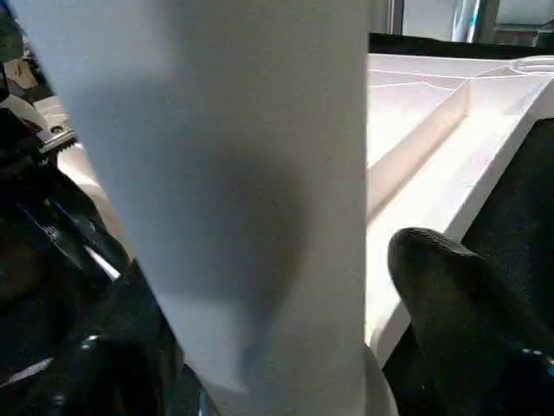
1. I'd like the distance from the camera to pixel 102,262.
roughly 7.1 in
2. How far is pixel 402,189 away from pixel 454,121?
roughly 4.3 in
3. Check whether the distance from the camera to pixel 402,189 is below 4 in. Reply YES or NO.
NO
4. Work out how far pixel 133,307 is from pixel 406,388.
roughly 4.4 in
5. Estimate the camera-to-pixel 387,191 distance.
roughly 8.7 in
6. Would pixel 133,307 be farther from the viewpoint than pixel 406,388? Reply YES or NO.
NO
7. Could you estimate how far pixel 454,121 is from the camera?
roughly 11.3 in
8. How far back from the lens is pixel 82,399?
roughly 2.1 in
